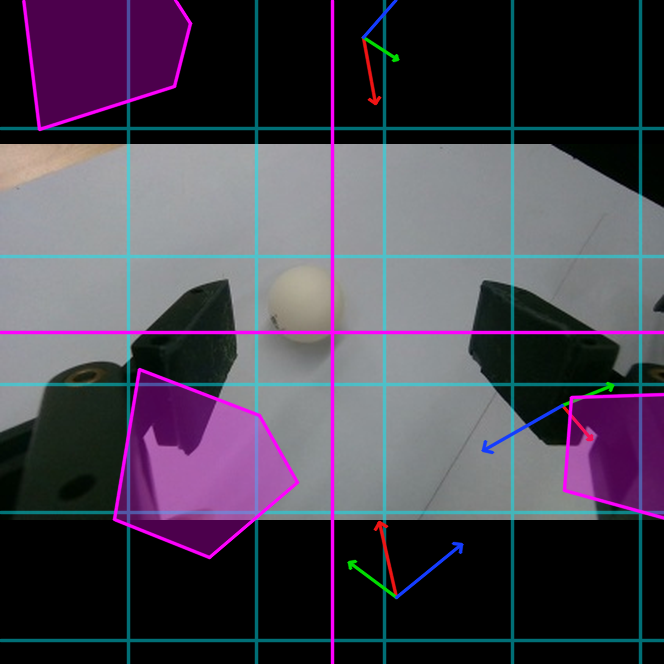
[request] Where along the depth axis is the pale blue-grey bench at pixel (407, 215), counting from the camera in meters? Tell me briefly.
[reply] Roughly 0.261 meters from the viewpoint.
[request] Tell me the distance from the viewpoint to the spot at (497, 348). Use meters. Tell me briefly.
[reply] It's about 0.098 meters away.
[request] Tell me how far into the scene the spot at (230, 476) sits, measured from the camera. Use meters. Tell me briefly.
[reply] Somewhere near 0.153 meters.
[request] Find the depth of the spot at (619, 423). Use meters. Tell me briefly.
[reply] Roughly 0.069 meters.
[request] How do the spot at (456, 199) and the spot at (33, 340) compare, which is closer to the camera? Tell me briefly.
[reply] The spot at (33, 340), I think.
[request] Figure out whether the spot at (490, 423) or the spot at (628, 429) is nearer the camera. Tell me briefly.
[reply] That would be the spot at (628, 429).
